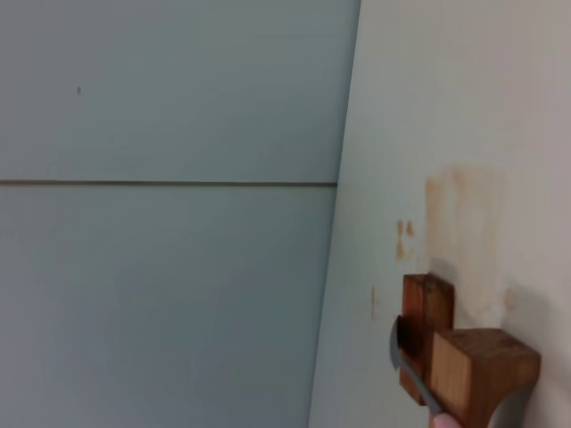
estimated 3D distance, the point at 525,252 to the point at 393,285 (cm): 15
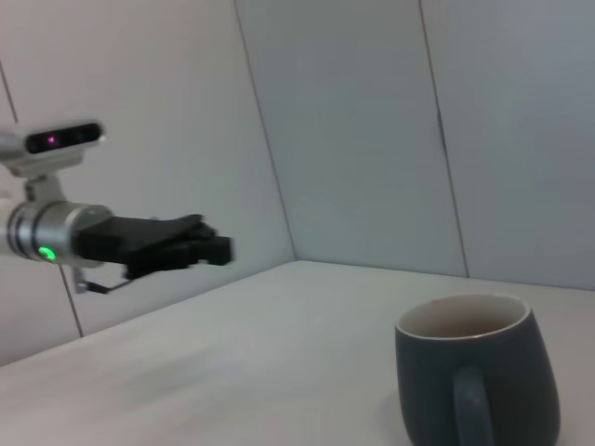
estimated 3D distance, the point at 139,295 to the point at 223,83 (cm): 37
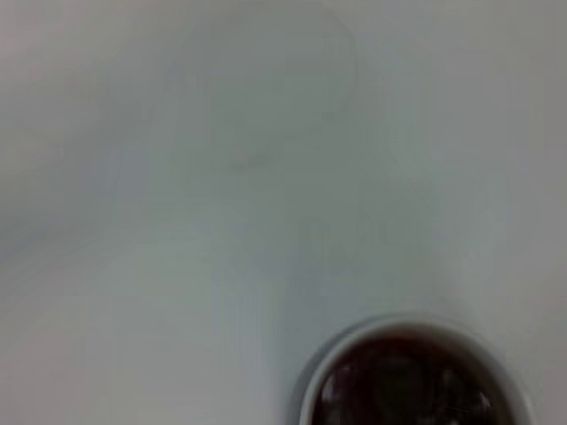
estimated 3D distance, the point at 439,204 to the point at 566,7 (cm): 13
